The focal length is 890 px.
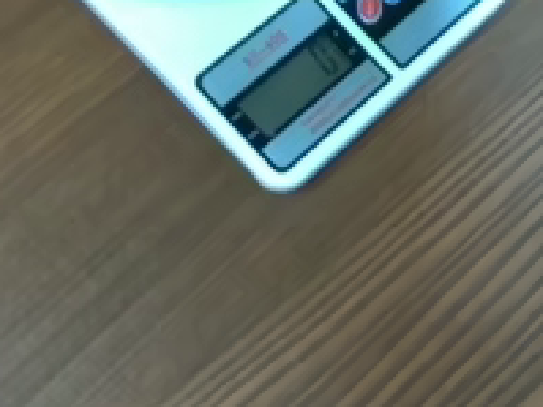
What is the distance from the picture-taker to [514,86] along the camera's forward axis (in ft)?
1.32

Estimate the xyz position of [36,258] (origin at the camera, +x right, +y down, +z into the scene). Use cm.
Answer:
(-9.6, 2.3, 37.4)

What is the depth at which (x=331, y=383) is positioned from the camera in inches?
14.16

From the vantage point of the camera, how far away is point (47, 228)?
0.38m

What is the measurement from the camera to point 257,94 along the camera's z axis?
14.83 inches

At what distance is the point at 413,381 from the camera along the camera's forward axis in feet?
1.18

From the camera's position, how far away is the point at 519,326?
36.8cm

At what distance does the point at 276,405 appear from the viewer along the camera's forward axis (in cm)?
35.7

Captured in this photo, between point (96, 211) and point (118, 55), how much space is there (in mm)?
74

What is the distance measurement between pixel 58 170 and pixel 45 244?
0.03 m

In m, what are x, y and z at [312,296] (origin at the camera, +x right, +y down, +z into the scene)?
(0.018, 0.039, 0.371)

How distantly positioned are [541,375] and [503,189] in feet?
0.27

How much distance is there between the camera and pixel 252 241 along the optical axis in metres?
0.38

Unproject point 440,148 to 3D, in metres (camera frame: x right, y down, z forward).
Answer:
(0.076, -0.024, 0.392)

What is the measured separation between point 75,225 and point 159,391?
0.258ft

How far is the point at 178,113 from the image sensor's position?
0.40 m

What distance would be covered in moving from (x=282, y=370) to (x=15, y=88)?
17.0 cm

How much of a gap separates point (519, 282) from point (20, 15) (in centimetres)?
25.3
